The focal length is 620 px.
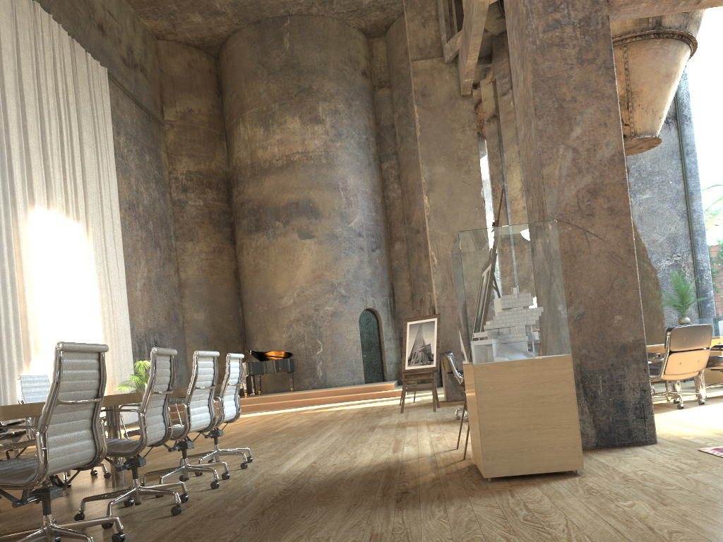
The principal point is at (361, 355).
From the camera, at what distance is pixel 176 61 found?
63.6 ft

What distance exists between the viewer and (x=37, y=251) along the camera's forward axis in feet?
37.6

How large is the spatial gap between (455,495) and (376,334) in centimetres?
1582

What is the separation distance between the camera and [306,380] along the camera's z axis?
18.4 m

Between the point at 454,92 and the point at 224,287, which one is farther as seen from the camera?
the point at 224,287

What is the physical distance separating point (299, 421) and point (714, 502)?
8.15 metres

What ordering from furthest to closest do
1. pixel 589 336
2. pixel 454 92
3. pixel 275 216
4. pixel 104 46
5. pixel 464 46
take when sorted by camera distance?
pixel 275 216 → pixel 104 46 → pixel 454 92 → pixel 464 46 → pixel 589 336

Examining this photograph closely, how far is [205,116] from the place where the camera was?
19884 mm

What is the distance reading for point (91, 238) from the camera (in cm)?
1343

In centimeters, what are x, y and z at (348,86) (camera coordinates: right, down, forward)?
(-40, -827, 1911)

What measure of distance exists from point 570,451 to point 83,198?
1274cm

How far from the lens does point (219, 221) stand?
19.9 meters

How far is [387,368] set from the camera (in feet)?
63.0

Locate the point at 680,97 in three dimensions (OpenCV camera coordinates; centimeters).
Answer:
(1329, -1073, 2587)

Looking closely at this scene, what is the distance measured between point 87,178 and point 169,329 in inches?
208

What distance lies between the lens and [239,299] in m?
20.4

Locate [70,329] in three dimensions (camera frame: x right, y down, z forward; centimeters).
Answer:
(-579, -51, 1233)

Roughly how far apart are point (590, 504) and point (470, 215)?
30.4ft

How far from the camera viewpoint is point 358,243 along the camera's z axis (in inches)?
742

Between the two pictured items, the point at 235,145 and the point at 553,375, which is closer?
the point at 553,375

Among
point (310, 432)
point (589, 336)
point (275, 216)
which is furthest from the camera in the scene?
point (275, 216)

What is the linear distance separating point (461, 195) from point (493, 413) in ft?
28.3

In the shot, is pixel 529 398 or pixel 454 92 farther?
pixel 454 92
